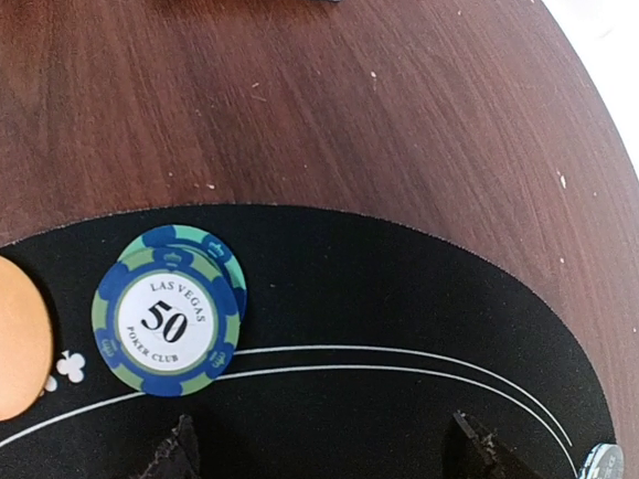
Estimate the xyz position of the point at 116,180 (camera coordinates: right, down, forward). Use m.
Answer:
(-0.063, -0.019, 0.104)

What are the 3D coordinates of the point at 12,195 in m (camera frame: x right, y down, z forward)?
(-0.096, -0.014, 0.090)

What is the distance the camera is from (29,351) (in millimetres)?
78

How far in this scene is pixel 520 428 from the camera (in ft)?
0.46

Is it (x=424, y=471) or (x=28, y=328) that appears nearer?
(x=28, y=328)

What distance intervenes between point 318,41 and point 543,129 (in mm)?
156

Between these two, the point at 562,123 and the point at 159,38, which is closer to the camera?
the point at 159,38

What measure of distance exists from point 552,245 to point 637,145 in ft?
0.79

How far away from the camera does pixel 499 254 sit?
0.16 meters

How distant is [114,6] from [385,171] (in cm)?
13.2

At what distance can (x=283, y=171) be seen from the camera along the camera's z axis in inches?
5.01

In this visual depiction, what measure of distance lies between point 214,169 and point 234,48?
54 mm

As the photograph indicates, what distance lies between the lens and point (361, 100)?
14.8cm

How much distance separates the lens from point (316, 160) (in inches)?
5.24

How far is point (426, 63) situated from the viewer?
0.564 feet

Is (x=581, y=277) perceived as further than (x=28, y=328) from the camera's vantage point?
Yes

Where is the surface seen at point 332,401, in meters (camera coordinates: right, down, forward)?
(0.004, 0.052, 0.112)

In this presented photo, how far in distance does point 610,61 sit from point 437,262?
33.8 cm

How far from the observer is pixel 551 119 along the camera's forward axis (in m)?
0.21

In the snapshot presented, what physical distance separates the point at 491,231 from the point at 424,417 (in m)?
0.09

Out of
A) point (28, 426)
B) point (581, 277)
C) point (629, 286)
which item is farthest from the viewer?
point (629, 286)

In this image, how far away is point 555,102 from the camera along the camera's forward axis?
0.22 meters

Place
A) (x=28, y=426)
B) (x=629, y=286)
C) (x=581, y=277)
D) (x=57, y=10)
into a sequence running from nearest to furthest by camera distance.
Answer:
1. (x=28, y=426)
2. (x=57, y=10)
3. (x=581, y=277)
4. (x=629, y=286)
